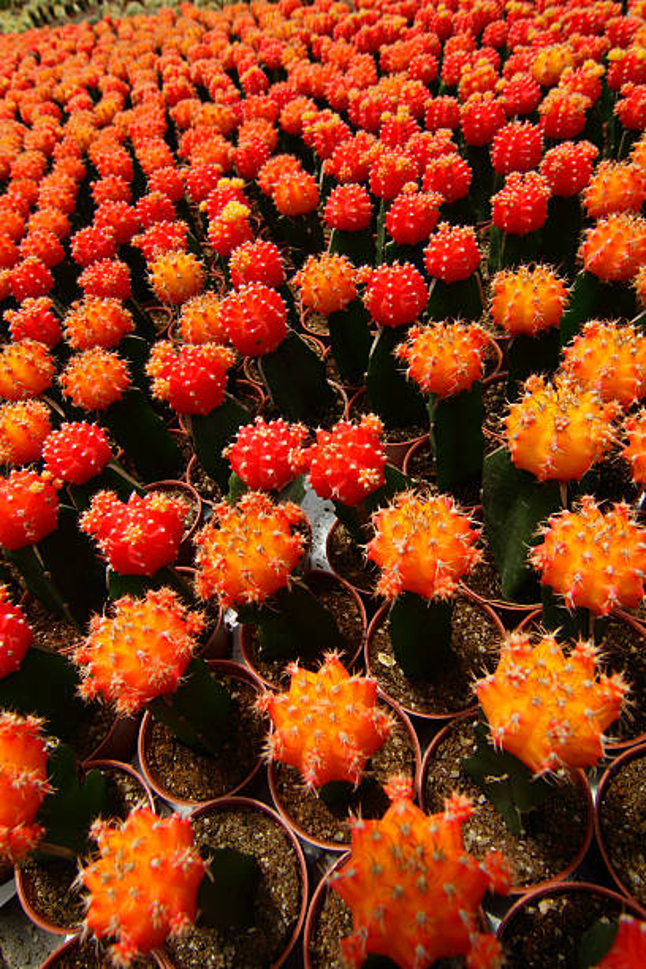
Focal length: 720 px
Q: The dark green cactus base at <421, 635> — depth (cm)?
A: ~29.8 cm
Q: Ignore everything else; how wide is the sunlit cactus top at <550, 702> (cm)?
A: ~4.1 cm
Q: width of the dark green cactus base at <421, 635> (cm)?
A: ~2.6 cm
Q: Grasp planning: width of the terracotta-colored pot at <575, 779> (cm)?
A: ~7.3 cm
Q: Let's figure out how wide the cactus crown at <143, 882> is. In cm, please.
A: ~4.4 cm
